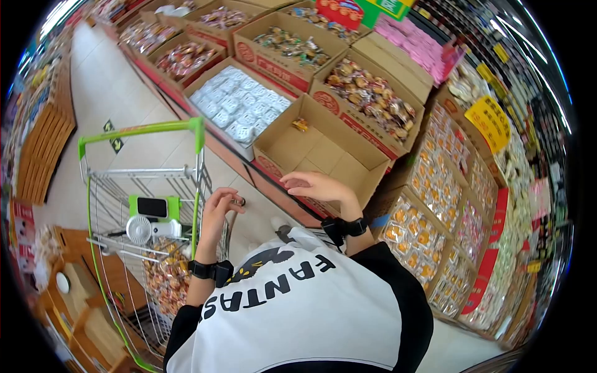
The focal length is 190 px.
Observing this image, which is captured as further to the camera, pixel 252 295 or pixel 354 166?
pixel 354 166

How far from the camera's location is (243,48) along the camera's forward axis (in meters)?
0.62

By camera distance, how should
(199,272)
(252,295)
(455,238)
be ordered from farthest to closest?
(455,238) > (199,272) > (252,295)

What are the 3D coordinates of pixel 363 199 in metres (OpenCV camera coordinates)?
(0.245, 0.073, 0.595)

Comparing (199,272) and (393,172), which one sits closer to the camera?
(199,272)

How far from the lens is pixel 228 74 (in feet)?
2.30

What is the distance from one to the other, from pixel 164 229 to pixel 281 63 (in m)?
0.69

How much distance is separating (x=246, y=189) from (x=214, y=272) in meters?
1.03

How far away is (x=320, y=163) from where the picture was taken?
0.74m

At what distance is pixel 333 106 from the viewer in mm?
591

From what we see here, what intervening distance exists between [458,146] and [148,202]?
1.43m

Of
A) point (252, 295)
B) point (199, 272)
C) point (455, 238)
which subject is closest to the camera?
point (252, 295)

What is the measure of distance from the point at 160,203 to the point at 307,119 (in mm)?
648

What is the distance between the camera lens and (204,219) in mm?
356

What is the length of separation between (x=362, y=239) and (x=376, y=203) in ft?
1.20

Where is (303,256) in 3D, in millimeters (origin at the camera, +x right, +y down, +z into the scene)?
(22, 120, 270)

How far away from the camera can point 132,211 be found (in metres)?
0.54

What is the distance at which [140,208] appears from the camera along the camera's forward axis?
56.7 cm

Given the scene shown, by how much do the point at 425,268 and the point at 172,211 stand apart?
3.053 feet

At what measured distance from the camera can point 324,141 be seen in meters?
0.75

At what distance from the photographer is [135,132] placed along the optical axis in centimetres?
39.2

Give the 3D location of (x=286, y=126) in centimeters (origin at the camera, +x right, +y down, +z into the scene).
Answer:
(-1.1, -19.9, 72.9)
